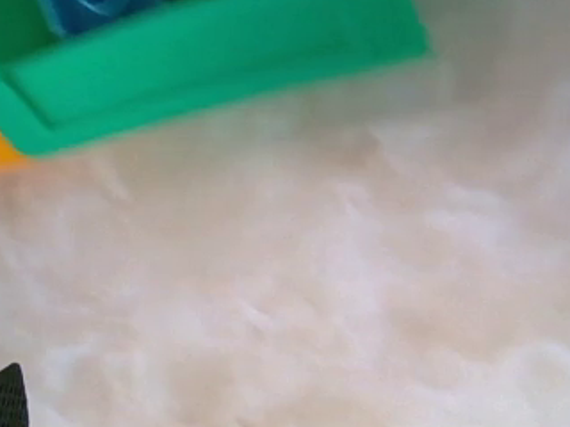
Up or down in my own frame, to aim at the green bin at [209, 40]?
up

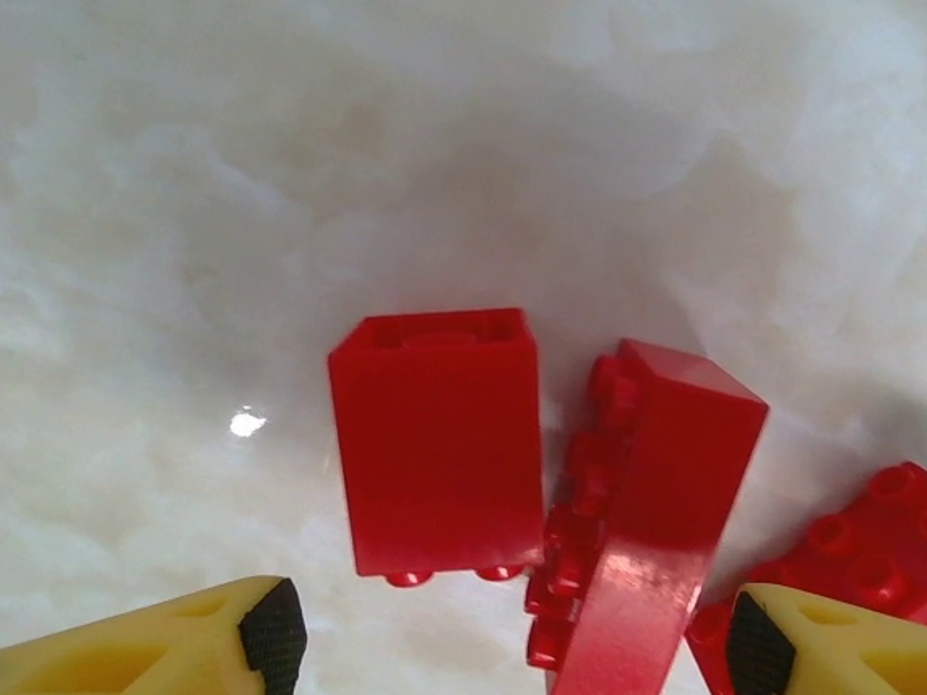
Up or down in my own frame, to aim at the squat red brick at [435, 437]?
up

